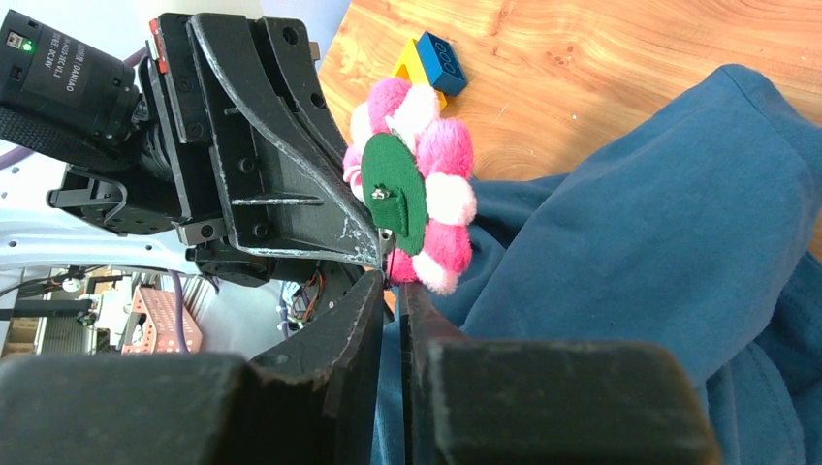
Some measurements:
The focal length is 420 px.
<question>5 cm forward along the gripper axis — would that still leave it short of the plush flower @ (397, 113)? Answer yes or no.</question>
<answer>no</answer>
<question>How far apart are the jaw tips and the teal-blue garment @ (643, 247) in cm? Tell me briefly.</question>
<answer>About 10.3 cm straight-line.</answer>
<question>From the jaws, how far left or right is the plush flower @ (397, 113) in cm? Tell me briefly.</question>
<answer>About 0.3 cm to the right.</answer>
